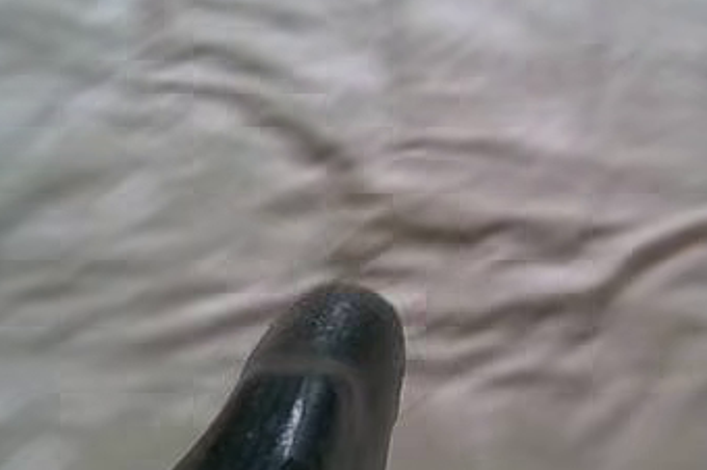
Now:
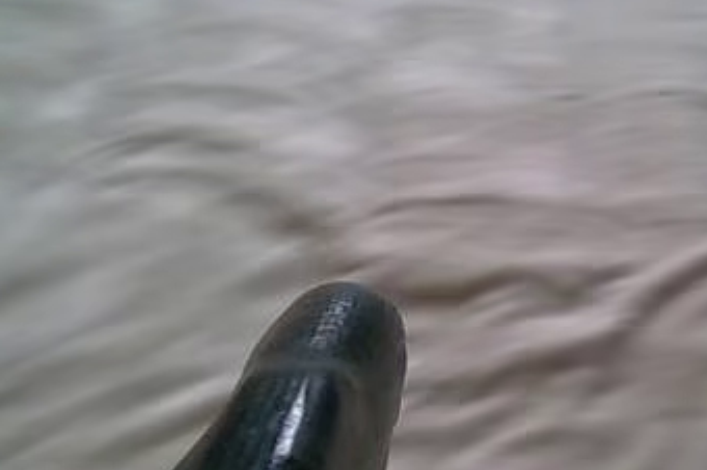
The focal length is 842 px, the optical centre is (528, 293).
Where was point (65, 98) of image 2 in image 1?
[111, 1]
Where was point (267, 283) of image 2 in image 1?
[293, 206]
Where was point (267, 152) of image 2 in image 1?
[298, 77]
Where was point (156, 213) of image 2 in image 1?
[193, 126]
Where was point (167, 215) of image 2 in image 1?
[203, 130]
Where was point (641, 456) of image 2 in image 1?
[610, 403]
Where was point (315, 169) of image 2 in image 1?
[342, 99]
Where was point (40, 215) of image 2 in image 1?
[86, 117]
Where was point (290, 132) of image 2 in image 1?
[321, 58]
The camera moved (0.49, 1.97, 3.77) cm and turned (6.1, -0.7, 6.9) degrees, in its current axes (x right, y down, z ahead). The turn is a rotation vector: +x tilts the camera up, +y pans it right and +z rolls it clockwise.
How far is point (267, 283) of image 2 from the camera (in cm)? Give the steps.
Match in image 1: (293, 206)
Lens distortion: small
Corrected for the turn = (293, 206) rotated by (-6.1, 0.7, -6.9) degrees = (302, 324)
Parallax in y = 324 − 283 = 41 px
Pixels from centre = 324 − 293 = 31 px
Depth = (focal length × move down − pixels from centre × move ahead) / parallax = (842 × 1.97 − 31 × 3.77) / 41 = (1658.74 − 116.87) / 41 = 1541.87 / 41 = 37.6 cm
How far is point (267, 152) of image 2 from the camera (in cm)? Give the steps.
Match in image 1: (298, 77)
Lens distortion: small
Corrected for the turn = (298, 77) rotated by (-6.1, 0.7, -6.9) degrees = (295, 198)
Parallax in y = 198 − 152 = 46 px
Pixels from centre = 198 − 293 = -95 px
Depth = (focal length × move down − pixels from centre × move ahead) / parallax = (842 × 1.97 − (-95) × 3.77) / 46 = (1658.74 − (-358.15)) / 46 = 2016.89 / 46 = 43.8 cm
